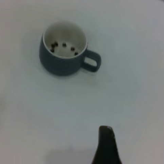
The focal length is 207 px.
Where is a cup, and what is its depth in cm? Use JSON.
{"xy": [62, 57], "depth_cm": 37.1}
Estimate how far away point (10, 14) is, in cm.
48.1
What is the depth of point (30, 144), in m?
0.390
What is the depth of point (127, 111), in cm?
44.2
